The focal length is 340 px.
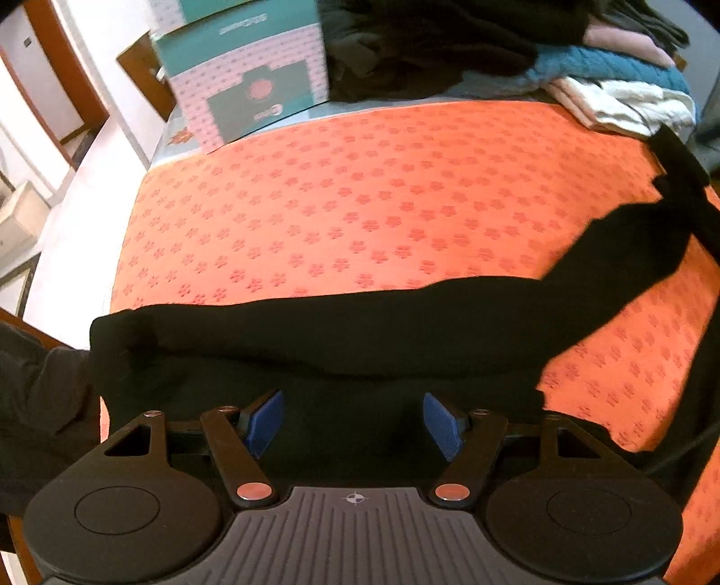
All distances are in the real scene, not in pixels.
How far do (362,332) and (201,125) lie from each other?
265mm

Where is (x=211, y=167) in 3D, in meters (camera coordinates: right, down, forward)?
(-0.146, -0.141, 0.291)

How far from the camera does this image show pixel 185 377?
18.4 cm

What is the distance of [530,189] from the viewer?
0.826ft

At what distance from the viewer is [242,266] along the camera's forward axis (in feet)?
0.769

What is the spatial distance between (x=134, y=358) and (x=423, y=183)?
25.5 centimetres

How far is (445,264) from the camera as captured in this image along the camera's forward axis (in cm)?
22.3

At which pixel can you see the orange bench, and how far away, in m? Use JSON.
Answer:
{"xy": [360, 180], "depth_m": 0.265}

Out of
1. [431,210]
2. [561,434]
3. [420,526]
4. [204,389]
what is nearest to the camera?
[420,526]

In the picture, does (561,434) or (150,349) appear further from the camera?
(150,349)

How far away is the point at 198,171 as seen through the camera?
0.291m

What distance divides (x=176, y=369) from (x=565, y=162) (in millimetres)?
385

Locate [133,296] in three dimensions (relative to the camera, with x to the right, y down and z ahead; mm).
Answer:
(-184, -9, 231)

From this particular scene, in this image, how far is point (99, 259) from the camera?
1.294m

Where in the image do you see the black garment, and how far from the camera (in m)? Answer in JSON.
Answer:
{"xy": [360, 333], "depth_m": 0.196}

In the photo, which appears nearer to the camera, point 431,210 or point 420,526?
point 420,526

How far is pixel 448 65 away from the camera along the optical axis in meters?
0.278

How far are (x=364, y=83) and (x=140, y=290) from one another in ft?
0.982

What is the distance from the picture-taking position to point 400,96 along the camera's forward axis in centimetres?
31.6
